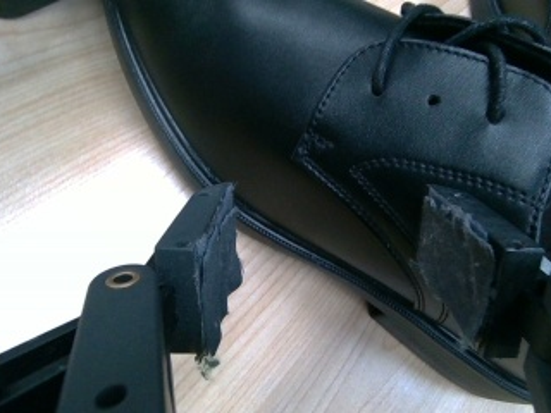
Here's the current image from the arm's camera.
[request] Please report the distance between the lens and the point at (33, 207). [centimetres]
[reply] 15.1 centimetres.
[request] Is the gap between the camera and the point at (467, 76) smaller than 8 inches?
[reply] Yes.
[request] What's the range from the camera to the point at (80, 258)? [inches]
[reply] 5.9 inches.
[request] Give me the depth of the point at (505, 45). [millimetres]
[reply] 103 millimetres.
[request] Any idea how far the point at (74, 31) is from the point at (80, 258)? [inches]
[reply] 4.3 inches.
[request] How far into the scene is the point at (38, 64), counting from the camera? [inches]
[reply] 6.7 inches.
